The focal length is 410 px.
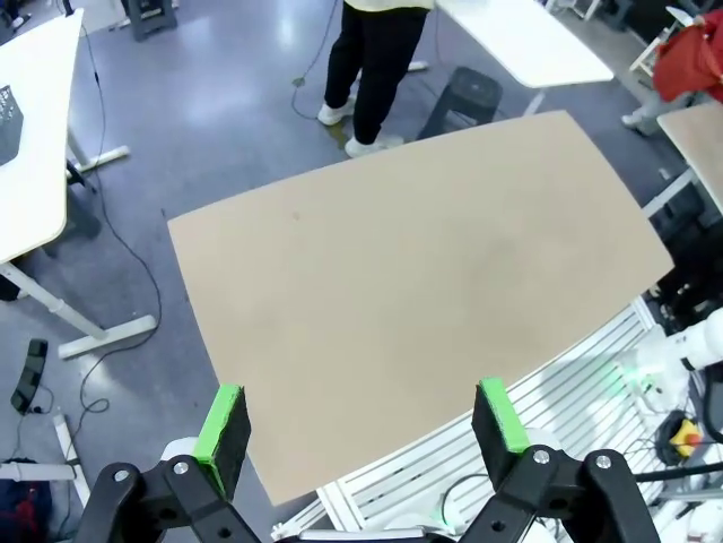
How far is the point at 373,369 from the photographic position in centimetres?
73.1

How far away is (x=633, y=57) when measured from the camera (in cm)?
322.4

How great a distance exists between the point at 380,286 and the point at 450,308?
146 millimetres

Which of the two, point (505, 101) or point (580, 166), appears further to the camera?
point (505, 101)

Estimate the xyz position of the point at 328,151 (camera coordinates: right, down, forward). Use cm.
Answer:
(-16.0, -65.4, 203.7)

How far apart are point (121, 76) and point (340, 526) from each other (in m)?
2.78

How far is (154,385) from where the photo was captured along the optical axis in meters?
1.48

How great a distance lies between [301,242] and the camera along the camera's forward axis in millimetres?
814

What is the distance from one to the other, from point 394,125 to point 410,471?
1.90 metres

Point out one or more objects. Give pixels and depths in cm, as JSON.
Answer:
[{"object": "bare beige table", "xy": [429, 260], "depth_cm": 83.6}]

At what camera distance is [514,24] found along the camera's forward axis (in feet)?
4.37

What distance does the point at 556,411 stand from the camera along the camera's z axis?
876mm

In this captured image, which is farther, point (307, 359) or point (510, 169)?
point (510, 169)

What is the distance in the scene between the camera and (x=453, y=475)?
2.611 ft

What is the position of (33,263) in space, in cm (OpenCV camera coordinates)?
(-163.2, -7.7, 159.1)

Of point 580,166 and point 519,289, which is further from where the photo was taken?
point 580,166

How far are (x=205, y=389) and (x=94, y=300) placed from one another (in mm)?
678

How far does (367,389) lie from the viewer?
0.71 m
